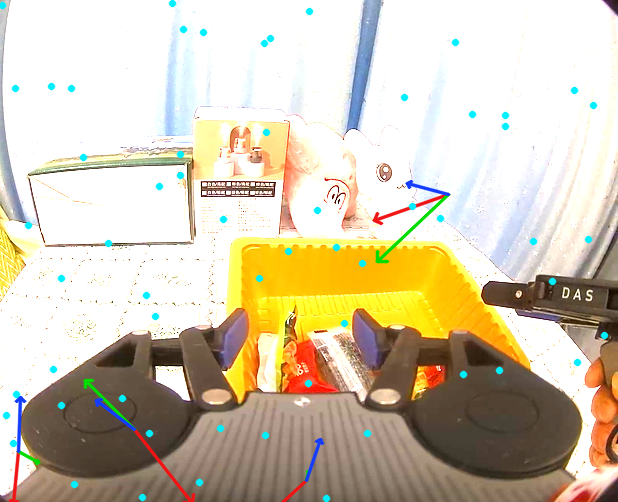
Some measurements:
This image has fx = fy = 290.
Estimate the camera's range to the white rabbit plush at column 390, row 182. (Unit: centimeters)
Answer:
42.9cm
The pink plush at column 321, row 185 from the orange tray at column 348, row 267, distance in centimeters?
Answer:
16.3cm
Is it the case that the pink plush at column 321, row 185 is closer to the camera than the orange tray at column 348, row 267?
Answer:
nope
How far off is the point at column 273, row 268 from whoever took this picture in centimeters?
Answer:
31.4cm
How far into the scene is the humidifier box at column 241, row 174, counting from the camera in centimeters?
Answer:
39.4cm
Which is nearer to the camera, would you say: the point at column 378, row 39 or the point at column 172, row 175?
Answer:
the point at column 172, row 175
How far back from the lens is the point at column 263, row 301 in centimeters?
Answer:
32.0cm
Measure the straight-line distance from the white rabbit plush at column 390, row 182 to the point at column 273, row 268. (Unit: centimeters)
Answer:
24.0cm
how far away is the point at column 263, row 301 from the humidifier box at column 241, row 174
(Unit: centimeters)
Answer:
18.4cm
